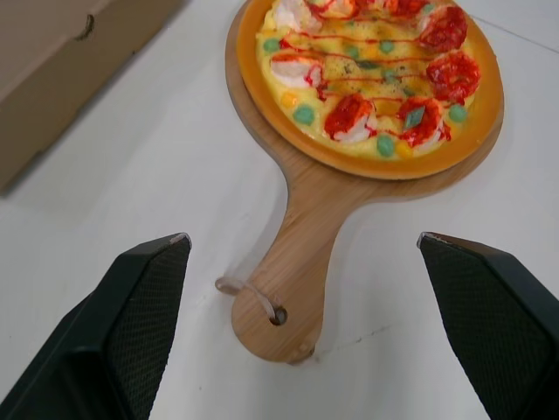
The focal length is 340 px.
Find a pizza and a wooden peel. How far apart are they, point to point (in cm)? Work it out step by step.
Pizza: pixel (377, 79), depth ≈ 22.5 cm
Wooden peel: pixel (325, 194), depth ≈ 20.8 cm
Gap across the image ≈ 8.6 cm
Depth gap = 22.5 - 20.8 = 1.7 cm
Total distance = √(gap across the image² + depth gap²) = √(8.6² + 1.7²) = 8.8 cm
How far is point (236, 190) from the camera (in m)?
0.215
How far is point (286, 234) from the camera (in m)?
0.196
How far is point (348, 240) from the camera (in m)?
0.209
